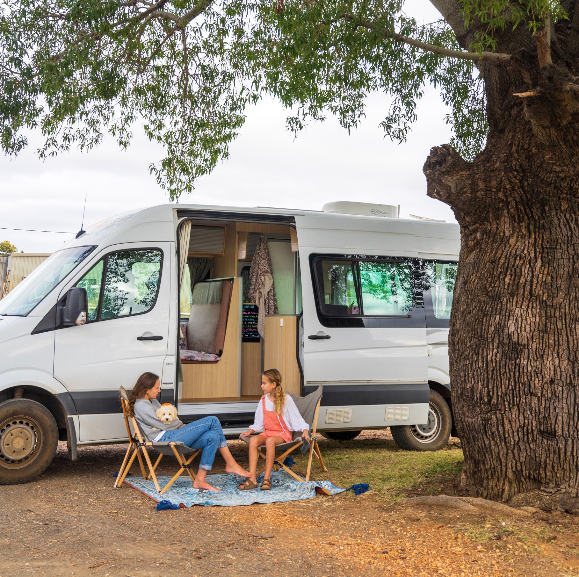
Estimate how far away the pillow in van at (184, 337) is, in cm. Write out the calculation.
Edges: (182, 323), (183, 349)
Real size ~ 34.2 cm
Size in pixels = sqrt((183 - 182)**2 + (349 - 323)**2) = 26 px
Focal length ~ 680 px
Distance from the camera = focal length * real size / size in pixels = 680 * 34.2 / 26 = 894.5 cm
